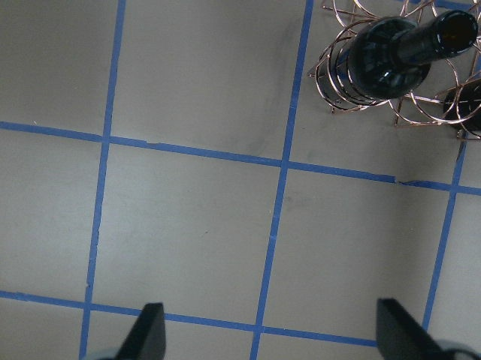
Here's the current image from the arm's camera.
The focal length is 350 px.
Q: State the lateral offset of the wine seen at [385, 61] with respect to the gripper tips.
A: Right: 10.7 centimetres
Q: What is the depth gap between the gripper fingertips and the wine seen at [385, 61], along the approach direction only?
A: 14.3 centimetres
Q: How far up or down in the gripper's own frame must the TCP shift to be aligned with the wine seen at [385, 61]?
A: Up: 14.5 centimetres
